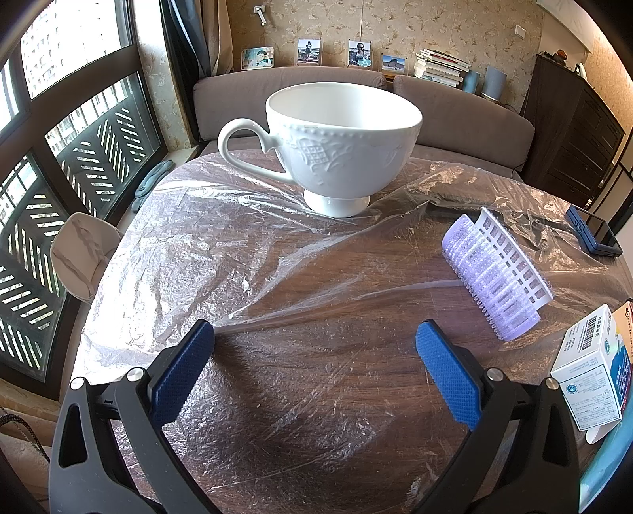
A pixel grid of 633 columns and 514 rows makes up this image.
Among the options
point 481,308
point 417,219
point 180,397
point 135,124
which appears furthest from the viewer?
point 135,124

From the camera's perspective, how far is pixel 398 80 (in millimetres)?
865

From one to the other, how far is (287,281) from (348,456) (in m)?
0.091

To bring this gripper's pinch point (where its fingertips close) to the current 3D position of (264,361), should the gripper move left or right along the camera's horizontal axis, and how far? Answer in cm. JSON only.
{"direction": "left", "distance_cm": 2.2}

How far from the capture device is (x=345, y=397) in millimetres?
92

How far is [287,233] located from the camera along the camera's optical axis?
0.470ft

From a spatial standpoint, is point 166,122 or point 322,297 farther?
point 166,122

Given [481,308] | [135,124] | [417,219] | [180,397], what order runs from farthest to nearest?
[135,124] → [417,219] → [481,308] → [180,397]

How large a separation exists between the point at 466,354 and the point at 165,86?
1.337 meters

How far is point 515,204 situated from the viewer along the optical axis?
6.67 inches

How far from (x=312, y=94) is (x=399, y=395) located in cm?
17.5

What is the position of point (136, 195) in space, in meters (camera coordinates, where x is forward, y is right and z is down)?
(0.871, -0.820, -0.289)

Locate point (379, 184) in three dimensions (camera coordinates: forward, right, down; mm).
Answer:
(124, 35, -40)

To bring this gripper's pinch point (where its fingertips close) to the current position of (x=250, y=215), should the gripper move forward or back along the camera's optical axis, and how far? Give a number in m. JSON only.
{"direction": "forward", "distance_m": 0.021}

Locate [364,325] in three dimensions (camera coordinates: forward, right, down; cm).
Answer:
(11.1, 2.4, 3.2)

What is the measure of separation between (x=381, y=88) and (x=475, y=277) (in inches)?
44.72

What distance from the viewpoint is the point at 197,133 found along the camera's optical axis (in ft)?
3.531

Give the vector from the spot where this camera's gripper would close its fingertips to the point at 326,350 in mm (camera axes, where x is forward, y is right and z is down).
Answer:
(-26, 6, 7)

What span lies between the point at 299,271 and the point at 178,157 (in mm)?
1258

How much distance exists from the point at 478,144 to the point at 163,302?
4.782 feet

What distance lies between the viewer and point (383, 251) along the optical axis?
0.447ft

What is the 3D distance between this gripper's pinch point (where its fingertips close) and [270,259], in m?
0.042

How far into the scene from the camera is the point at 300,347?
105 mm

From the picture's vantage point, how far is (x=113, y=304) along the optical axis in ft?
0.369

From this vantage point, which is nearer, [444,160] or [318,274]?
[318,274]

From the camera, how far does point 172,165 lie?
98.4cm

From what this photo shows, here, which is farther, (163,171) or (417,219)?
(163,171)
